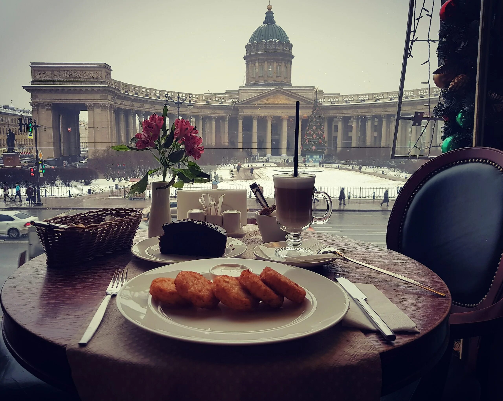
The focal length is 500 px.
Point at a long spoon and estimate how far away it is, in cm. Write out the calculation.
Location: (380, 270)
Opposite edges: (320, 250), (444, 294)
Span in pixels = sqrt((444 - 320)**2 + (294 - 250)**2) = 132 px
Physical span ~ 20.7 cm
Distance from the camera = focal length * physical span / span in pixels = 500 * 20.7 / 132 = 78.4 cm
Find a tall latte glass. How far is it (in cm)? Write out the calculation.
Location: (296, 210)
Opposite edges: (296, 255), (298, 173)
Span in pixels = sqrt((298 - 296)**2 + (255 - 173)**2) = 82 px
Physical span ~ 13.7 cm
Distance from the camera = focal length * physical span / span in pixels = 500 * 13.7 / 82 = 83.5 cm
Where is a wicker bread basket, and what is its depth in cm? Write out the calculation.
Location: (88, 234)
Opposite edges: (42, 246), (140, 220)
Span in pixels = sqrt((140 - 42)**2 + (246 - 220)**2) = 101 px
Physical span ~ 16.1 cm
Distance from the camera = focal length * physical span / span in pixels = 500 * 16.1 / 101 = 79.7 cm
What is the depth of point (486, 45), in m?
1.25
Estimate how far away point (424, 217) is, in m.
1.03
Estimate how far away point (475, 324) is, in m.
0.70
